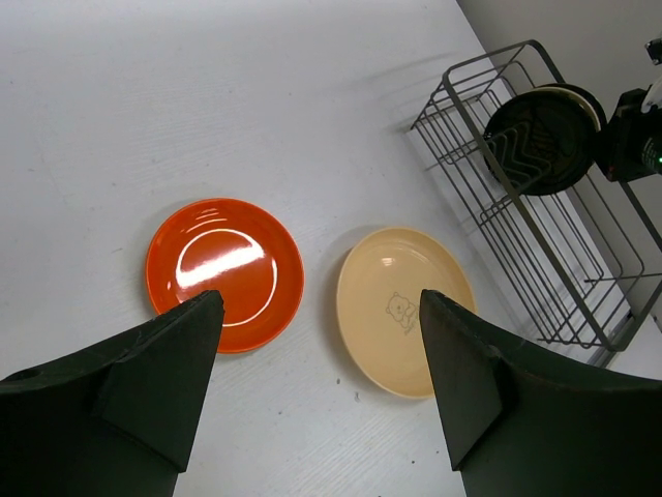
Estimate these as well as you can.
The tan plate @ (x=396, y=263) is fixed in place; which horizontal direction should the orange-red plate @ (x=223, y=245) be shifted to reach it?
Right.
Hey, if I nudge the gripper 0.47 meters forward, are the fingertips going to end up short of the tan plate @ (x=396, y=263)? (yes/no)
No.
